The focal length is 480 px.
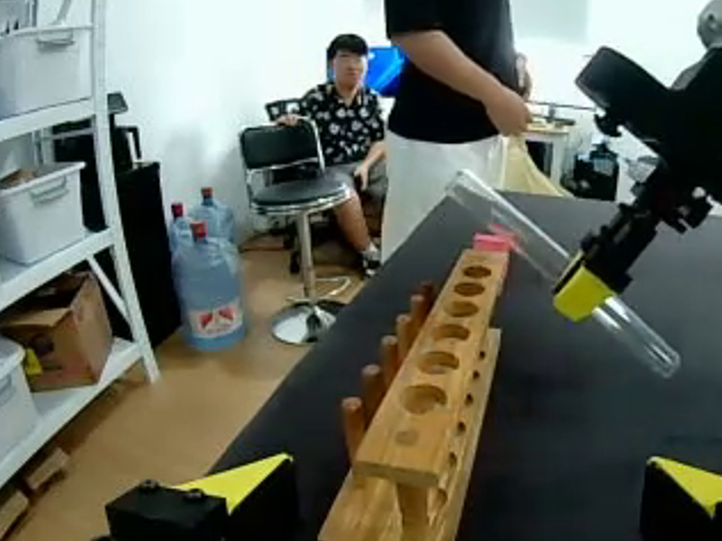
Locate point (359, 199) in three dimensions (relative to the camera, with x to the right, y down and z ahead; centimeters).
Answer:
(-1.1, -35.4, 241.3)

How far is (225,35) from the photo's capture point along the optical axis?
90.06 inches

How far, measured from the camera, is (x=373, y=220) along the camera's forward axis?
258.5 centimetres

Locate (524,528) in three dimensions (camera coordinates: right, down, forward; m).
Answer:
(0.084, 0.143, 0.227)

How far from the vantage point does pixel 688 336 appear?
15.29 inches

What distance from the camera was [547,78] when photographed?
2.57 metres

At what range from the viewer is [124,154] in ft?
5.75

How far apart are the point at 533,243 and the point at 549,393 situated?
12.2 cm

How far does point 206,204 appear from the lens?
2.27m

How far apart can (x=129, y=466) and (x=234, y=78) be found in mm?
2001

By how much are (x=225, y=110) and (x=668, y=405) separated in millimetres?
2562

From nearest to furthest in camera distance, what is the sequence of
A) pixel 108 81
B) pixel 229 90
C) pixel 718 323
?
pixel 718 323 → pixel 108 81 → pixel 229 90

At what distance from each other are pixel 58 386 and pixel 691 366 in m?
1.66

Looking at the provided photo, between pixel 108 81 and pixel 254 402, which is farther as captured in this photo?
pixel 108 81

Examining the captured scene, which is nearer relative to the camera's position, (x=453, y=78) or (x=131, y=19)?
(x=453, y=78)

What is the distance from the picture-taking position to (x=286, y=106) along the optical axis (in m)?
2.25

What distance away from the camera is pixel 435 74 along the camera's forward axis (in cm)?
94.4

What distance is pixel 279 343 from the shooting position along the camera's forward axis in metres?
1.89

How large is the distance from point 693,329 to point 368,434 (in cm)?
38.9

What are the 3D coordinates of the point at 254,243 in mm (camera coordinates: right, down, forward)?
(-667, -171, 2958)

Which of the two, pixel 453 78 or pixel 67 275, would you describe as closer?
pixel 453 78

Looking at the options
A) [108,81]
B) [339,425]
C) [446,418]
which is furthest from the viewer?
[108,81]

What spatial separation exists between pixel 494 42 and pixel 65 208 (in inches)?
49.97
